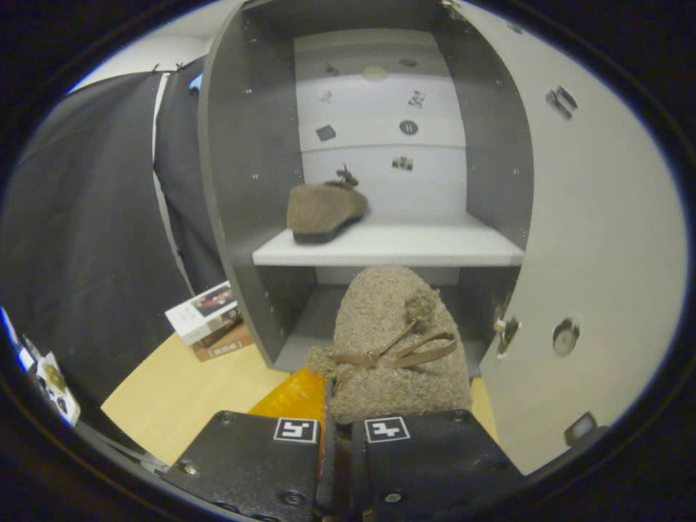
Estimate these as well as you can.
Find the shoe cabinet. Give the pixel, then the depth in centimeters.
(244, 181), 26.7 centimeters
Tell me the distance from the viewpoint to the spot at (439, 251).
Around 26.2 centimeters.
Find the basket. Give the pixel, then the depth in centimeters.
I can't spot any basket.
